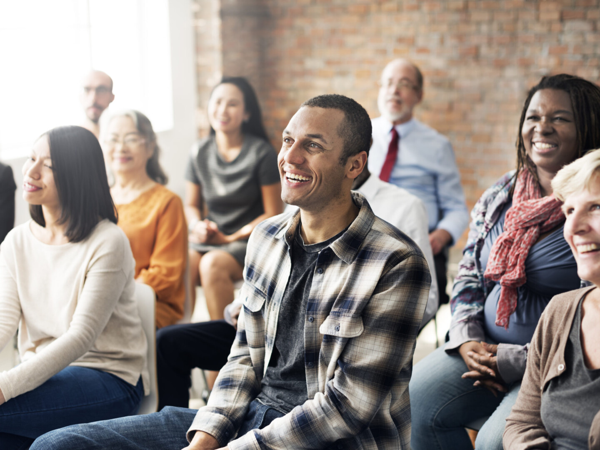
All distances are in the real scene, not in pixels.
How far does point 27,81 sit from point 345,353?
2899 millimetres

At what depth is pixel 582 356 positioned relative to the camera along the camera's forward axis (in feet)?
4.30

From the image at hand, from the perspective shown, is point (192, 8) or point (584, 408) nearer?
point (584, 408)

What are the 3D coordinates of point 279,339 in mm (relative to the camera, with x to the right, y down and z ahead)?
(-53, 291, 1559)

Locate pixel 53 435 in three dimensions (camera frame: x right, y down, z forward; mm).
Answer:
(-588, 501, 1457)

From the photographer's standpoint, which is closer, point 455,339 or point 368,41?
point 455,339

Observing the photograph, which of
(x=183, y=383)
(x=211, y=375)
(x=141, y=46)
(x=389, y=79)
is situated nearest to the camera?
(x=183, y=383)

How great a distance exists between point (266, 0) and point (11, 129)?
261cm

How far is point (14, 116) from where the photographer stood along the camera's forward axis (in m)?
3.45

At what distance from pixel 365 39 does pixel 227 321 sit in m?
3.44

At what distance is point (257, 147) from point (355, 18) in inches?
83.7

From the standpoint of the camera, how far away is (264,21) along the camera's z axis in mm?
5250

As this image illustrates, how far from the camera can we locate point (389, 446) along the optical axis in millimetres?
1421

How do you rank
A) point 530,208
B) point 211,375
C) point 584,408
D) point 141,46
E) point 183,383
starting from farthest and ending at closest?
point 141,46
point 211,375
point 183,383
point 530,208
point 584,408

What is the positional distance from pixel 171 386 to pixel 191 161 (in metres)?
1.72

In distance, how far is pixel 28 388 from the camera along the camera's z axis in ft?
5.57

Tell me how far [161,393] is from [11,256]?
28.3 inches

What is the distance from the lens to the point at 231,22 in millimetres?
4957

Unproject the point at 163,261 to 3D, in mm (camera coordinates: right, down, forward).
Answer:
(-582, 155, 2604)

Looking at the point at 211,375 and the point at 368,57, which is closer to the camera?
the point at 211,375

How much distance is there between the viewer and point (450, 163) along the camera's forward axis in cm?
337

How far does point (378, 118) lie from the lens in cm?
365

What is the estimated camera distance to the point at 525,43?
4.63 m
